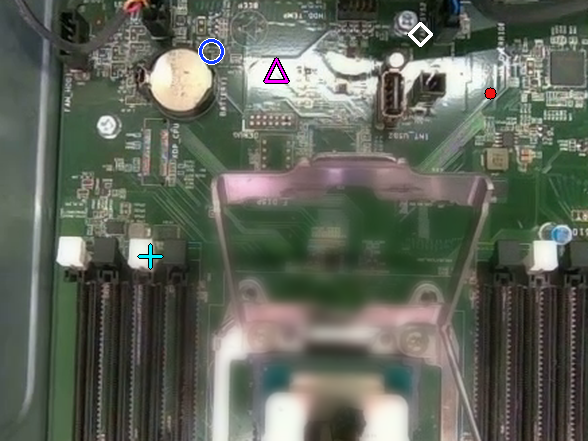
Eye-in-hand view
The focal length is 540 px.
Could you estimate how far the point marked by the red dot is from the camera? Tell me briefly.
I'd say 17.0 centimeters.
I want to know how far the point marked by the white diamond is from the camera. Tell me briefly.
It's 17.1 centimeters away.
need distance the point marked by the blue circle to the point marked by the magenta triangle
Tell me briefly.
Just about 2.2 centimeters.
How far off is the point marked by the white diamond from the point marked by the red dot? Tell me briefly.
I get 2.9 centimeters.
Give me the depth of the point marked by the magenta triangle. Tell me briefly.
17.2 centimeters or so.
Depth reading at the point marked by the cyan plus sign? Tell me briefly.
Looks like 15.3 centimeters.
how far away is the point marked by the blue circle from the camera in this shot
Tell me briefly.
17.3 centimeters, roughly.
